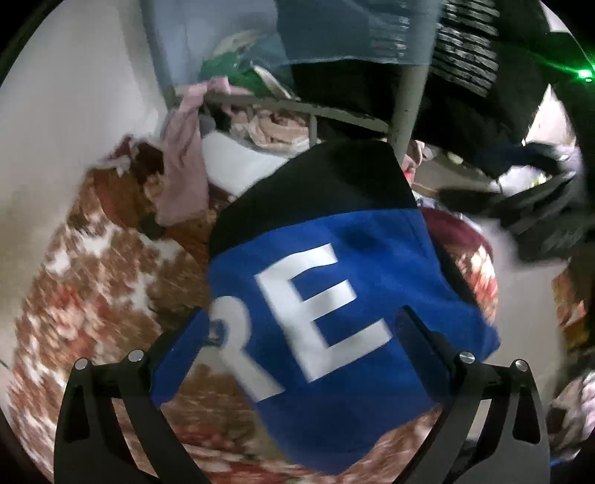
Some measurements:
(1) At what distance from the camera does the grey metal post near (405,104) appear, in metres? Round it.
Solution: Close to 0.34 metres.
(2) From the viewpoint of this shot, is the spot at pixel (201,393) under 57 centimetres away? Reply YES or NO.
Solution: YES.
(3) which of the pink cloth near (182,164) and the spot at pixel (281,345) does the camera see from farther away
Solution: The pink cloth near (182,164) is the more distant one.
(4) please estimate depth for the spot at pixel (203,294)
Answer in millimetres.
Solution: Roughly 463 millimetres from the viewpoint.
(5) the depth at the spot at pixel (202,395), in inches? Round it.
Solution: Around 14 inches.
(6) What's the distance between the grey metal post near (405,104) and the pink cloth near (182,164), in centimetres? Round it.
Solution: approx 57 centimetres
